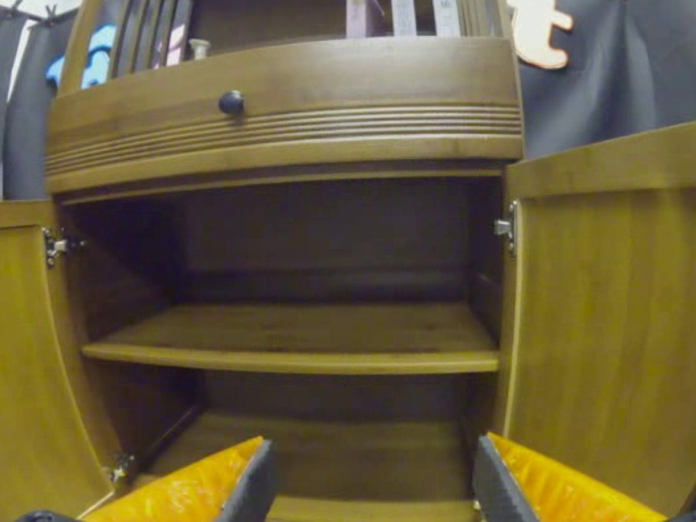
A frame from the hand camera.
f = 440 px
camera to the spot at column 468, row 61 distance pls
Measure in millimeters. 373
Which lies at the greater depth: the spot at column 686, row 153 or the spot at column 66, row 191? spot at column 66, row 191
please estimate depth for the spot at column 211, row 488
Measure in millimeters. 107
The spot at column 214, row 84 further away than the spot at column 561, row 249? (Y/N) Y
Tell me the distance from the camera to the spot at column 175, row 168. Measure in millimeters. 418
What distance separates the spot at column 175, row 168 from the spot at column 561, row 249, in millimeters? 380
Length of the straight line joining the spot at column 214, row 84 and the spot at column 686, row 153, in millimeters? 428
